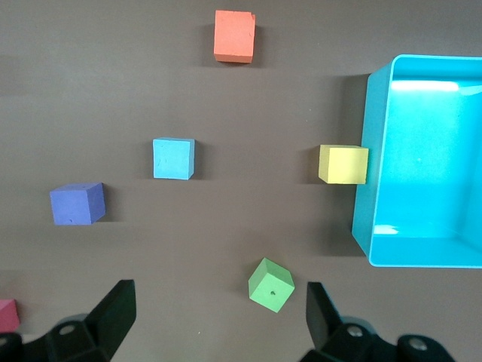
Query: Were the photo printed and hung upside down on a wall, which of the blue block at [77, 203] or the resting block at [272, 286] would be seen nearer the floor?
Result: the blue block
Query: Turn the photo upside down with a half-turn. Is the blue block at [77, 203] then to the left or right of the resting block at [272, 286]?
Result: right
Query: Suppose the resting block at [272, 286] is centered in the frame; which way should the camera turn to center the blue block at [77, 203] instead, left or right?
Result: left
